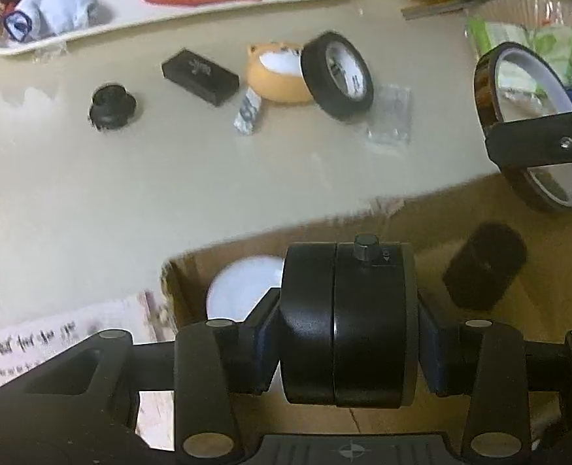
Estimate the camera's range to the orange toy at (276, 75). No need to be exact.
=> around 36 centimeters
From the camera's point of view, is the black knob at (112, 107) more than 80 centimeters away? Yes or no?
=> no
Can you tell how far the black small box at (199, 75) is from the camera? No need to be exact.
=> around 39 centimeters
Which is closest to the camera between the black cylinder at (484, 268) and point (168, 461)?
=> point (168, 461)
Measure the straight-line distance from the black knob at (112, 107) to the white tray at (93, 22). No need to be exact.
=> around 14 centimeters
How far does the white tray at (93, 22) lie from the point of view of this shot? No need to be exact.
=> around 43 centimeters
